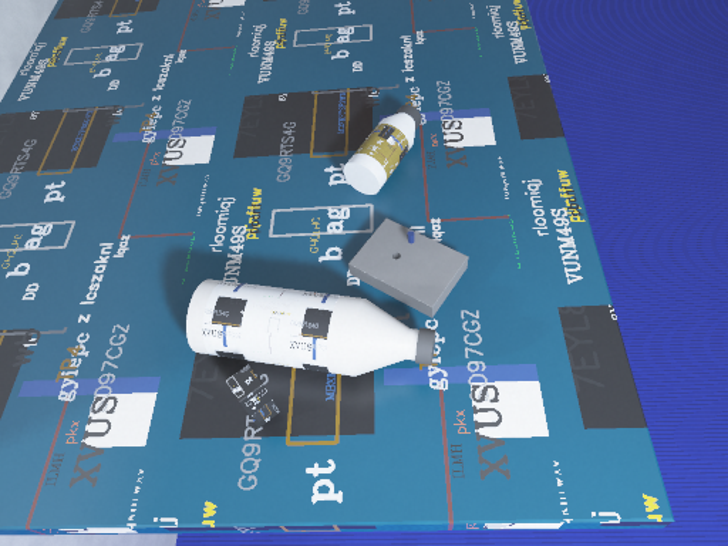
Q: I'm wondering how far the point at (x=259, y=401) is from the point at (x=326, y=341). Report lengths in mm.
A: 71
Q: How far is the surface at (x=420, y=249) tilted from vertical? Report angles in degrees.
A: 89
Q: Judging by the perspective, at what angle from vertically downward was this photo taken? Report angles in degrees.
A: 35
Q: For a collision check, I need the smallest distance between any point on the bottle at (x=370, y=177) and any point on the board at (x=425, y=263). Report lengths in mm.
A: 42
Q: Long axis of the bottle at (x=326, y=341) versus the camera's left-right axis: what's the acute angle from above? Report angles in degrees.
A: 11
